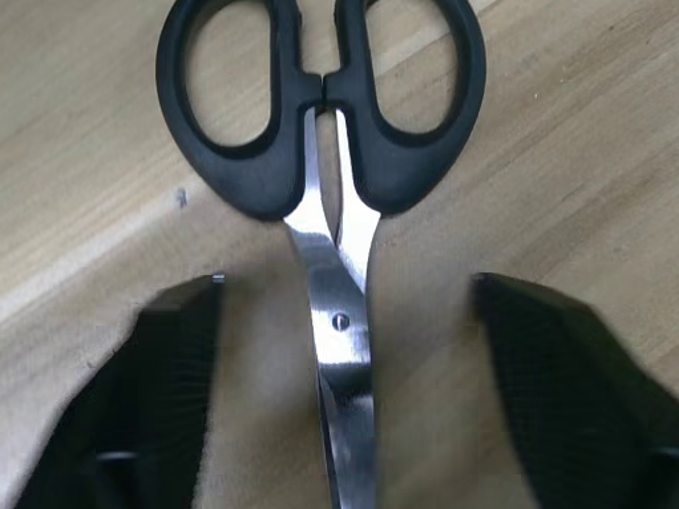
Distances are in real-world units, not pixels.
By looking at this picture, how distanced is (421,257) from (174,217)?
5.3cm

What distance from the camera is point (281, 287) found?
0.360 feet

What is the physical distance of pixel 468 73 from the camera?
0.112 meters

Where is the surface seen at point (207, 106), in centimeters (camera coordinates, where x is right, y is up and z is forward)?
(-2.9, 3.2, 11.3)

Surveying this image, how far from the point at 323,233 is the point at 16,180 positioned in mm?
68

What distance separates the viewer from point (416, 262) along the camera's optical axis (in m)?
0.111

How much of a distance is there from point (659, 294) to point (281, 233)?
8.1 cm

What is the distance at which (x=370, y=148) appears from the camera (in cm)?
10.9

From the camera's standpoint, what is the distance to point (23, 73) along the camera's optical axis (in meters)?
0.110

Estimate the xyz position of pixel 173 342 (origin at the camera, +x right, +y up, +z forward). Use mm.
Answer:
(-25, -13, 77)

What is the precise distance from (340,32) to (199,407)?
8.1cm

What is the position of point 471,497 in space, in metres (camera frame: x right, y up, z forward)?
(0.026, -0.049, 0.107)

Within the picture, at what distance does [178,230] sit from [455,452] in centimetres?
7.3

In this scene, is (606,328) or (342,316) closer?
(606,328)

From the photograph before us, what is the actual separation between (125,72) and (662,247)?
0.399 ft

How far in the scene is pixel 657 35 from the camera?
0.118 metres

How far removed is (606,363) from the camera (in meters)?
0.074

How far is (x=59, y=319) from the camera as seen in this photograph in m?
0.108

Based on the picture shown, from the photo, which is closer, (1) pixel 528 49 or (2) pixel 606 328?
(2) pixel 606 328

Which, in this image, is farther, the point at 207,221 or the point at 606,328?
the point at 207,221

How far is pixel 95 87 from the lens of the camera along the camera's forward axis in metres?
0.111
